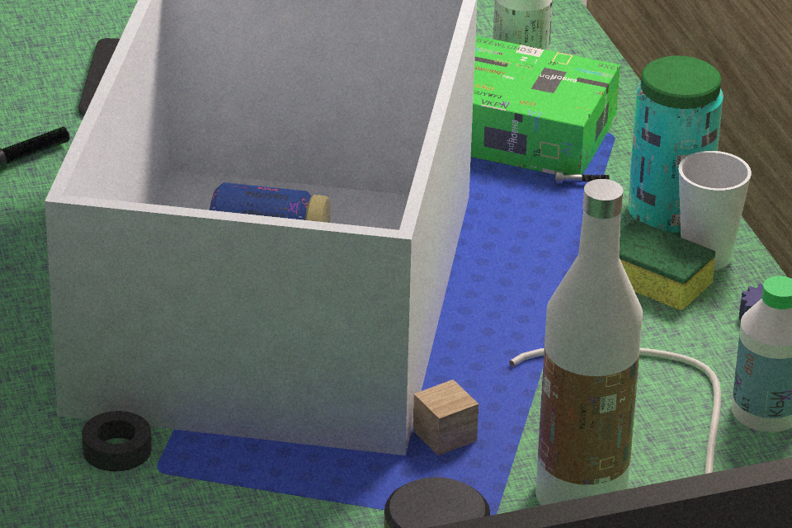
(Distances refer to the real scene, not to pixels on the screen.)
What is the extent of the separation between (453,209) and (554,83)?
252 mm

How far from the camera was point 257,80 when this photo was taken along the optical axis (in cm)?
270.1

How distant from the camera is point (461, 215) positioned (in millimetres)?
2698

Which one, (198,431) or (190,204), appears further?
(190,204)

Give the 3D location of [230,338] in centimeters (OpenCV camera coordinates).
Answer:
(-13.7, 6.2, 238.6)

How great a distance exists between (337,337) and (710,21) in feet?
3.338

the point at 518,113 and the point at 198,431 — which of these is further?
the point at 518,113

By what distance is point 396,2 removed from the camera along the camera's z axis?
2.630 metres

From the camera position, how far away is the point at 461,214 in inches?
106.19

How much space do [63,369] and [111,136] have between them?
215 mm

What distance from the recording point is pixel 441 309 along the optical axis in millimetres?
2600

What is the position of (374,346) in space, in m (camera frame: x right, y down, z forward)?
(-0.017, 0.068, 2.368)

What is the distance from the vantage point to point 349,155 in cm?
273.3

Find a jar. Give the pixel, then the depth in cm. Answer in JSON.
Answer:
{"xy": [671, 134], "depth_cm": 264.0}

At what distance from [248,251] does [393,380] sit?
0.166 metres

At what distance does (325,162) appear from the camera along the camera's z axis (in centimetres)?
274.2

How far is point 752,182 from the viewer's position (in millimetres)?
3201

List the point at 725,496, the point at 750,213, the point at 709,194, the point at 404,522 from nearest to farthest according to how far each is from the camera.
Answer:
the point at 725,496 → the point at 404,522 → the point at 709,194 → the point at 750,213
